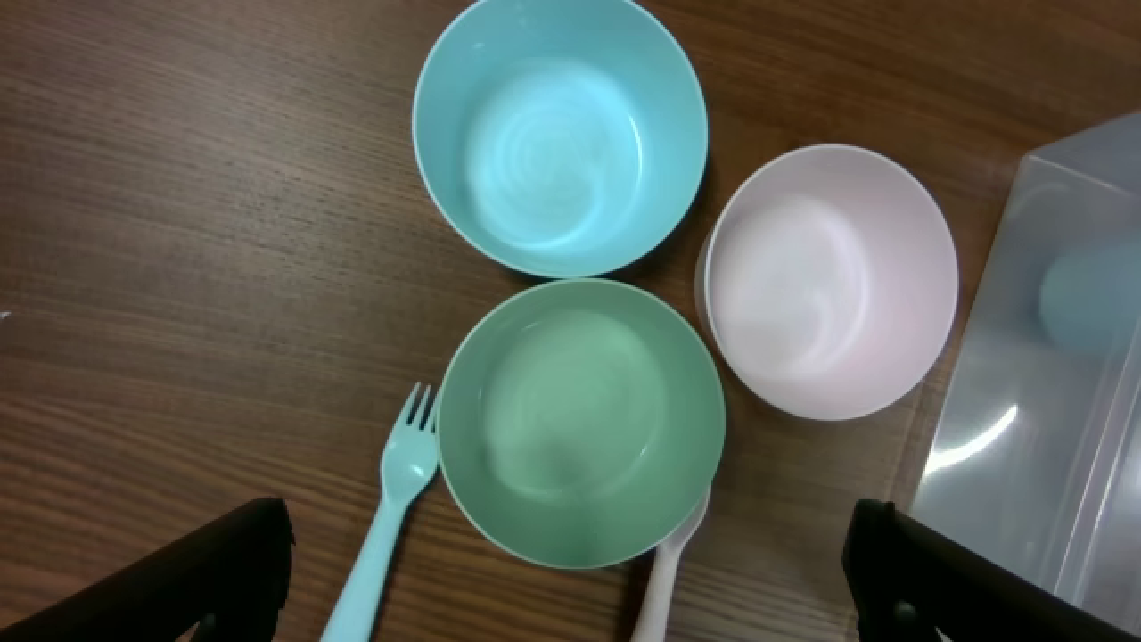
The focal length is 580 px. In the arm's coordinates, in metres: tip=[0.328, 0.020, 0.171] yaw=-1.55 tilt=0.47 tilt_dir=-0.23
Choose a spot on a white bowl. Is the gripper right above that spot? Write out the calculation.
White bowl: pixel (826, 286)
Going straight down, the gripper lands at: (520, 391)
Offset right in the image ≈ 0.155 m
Offset up in the image ≈ 0.053 m
Image right, in the arm's axes = (cos(yaw), sin(yaw)) = (cos(-1.55), sin(-1.55)) = (0.021, -1.000)
Image up, in the arm's axes = (-sin(yaw), cos(yaw)) = (1.000, 0.021)
Move = offset right × image right + offset up × image up = 0.155 × (0.021, -1.000) + 0.053 × (1.000, 0.021) = (0.056, -0.154) m
New position = tip + move = (0.328, 0.020) + (0.056, -0.154) = (0.384, -0.134) m
Distance to move = √(0.056² + (-0.154)²) = 0.164 m
Lined up (within 0.02 m)? 0.164 ≥ 0.02, so no
